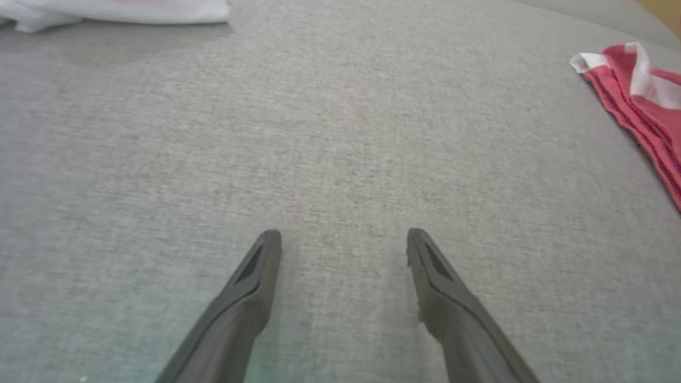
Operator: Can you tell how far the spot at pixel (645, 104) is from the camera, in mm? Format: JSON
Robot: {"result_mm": 178}
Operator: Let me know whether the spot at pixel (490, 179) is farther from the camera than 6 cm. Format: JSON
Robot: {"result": true}
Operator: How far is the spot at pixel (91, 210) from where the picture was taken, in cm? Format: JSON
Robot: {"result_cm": 10.2}
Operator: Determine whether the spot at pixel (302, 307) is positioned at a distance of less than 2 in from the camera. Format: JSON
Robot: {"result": false}
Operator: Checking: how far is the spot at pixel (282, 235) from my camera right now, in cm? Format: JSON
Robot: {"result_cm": 10.7}
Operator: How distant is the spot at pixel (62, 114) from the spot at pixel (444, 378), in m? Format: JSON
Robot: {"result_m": 0.168}
